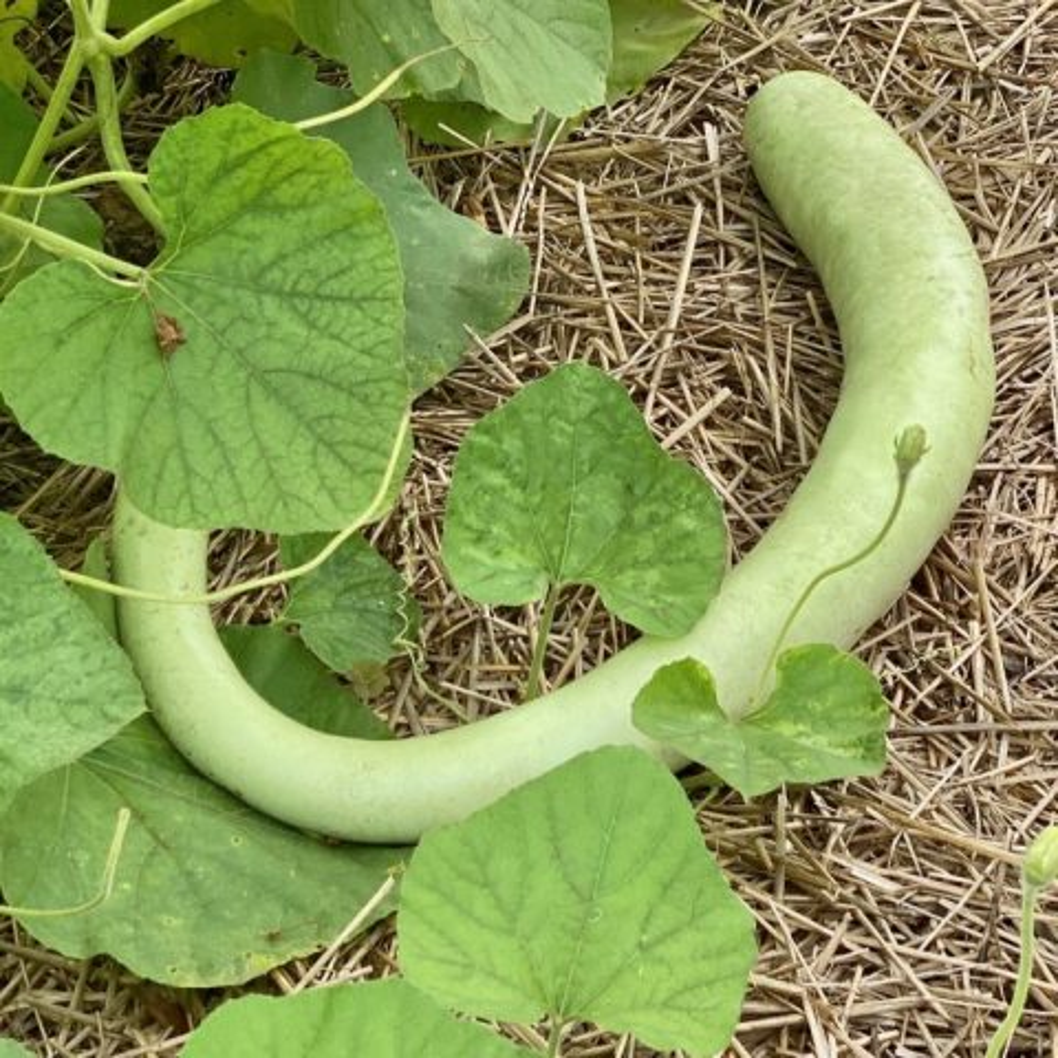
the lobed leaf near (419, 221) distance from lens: 1.81 metres
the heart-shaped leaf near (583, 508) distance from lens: 1.64 metres
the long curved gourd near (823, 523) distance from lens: 1.69 metres
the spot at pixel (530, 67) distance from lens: 1.71 metres
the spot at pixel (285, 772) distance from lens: 1.64 metres
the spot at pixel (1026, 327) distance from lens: 1.82 metres
